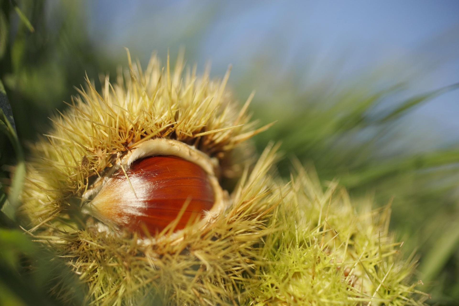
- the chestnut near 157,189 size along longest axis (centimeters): 3
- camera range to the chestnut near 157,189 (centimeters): 8
